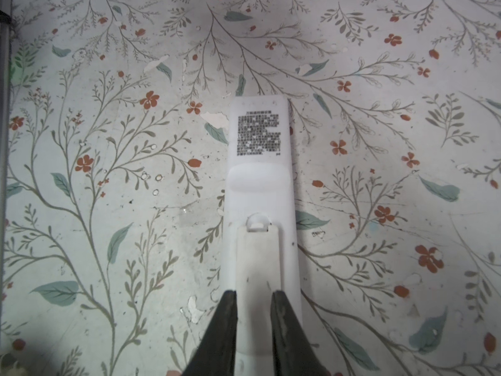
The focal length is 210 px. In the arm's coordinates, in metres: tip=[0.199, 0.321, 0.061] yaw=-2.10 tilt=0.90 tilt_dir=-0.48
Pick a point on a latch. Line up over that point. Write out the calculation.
Latch: pixel (258, 224)
Where the gripper would land: (254, 300)
Gap right in the image ≈ 0.003 m
Gap up in the image ≈ 0.039 m
Image right, in the arm's axes = (cos(yaw), sin(yaw)) = (cos(-2.10), sin(-2.10)) = (-0.505, -0.863)
Image up, in the arm's axes = (-sin(yaw), cos(yaw)) = (0.863, -0.505)
Move = gap right × image right + gap up × image up = 0.003 × (-0.505, -0.863) + 0.039 × (0.863, -0.505) = (0.032, -0.022) m
Target = tip + move = (0.199, 0.321) + (0.032, -0.022) = (0.231, 0.299) m
Distance to move = √(0.032² + (-0.022)²) = 0.039 m
Lined up before the move (within 0.02 m)? 0.039 ≥ 0.02, so no
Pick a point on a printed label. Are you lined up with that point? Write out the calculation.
Printed label: pixel (258, 135)
Where the gripper would land: (254, 300)
Gap right in the image ≈ 0.004 m
Gap up in the image ≈ 0.103 m
Image right, in the arm's axes = (cos(yaw), sin(yaw)) = (cos(-2.10), sin(-2.10)) = (-0.505, -0.863)
Image up, in the arm's axes = (-sin(yaw), cos(yaw)) = (0.863, -0.505)
Move = gap right × image right + gap up × image up = 0.004 × (-0.505, -0.863) + 0.103 × (0.863, -0.505) = (0.087, -0.055) m
Target = tip + move = (0.199, 0.321) + (0.087, -0.055) = (0.286, 0.266) m
Distance to move = √(0.087² + (-0.055)²) = 0.103 m
Lined up (within 0.02 m)? 0.103 ≥ 0.02, so no
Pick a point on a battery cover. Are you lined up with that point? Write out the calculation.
Battery cover: pixel (258, 260)
Where the gripper would land: (254, 300)
Gap right in the image ≈ 0.003 m
Gap up in the image ≈ 0.019 m
Image right, in the arm's axes = (cos(yaw), sin(yaw)) = (cos(-2.10), sin(-2.10)) = (-0.505, -0.863)
Image up, in the arm's axes = (-sin(yaw), cos(yaw)) = (0.863, -0.505)
Move = gap right × image right + gap up × image up = 0.003 × (-0.505, -0.863) + 0.019 × (0.863, -0.505) = (0.015, -0.012) m
Target = tip + move = (0.199, 0.321) + (0.015, -0.012) = (0.214, 0.309) m
Distance to move = √(0.015² + (-0.012)²) = 0.019 m
Lined up (within 0.02 m)? 0.019 < 0.02, so yes
